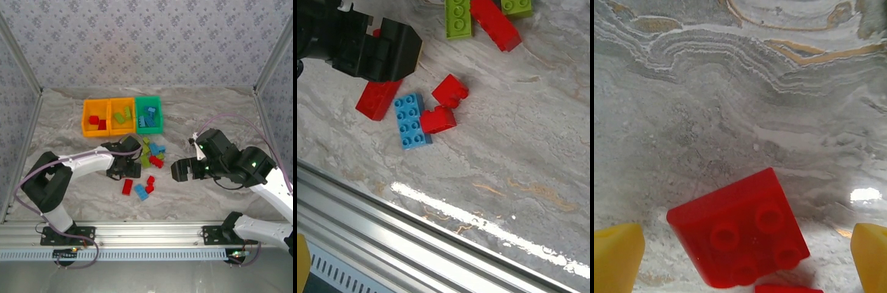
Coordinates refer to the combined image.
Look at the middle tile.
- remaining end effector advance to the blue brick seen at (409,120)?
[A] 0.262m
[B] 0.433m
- [A] 0.262m
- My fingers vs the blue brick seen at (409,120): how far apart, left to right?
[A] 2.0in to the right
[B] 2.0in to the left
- [B] 2.0in to the left
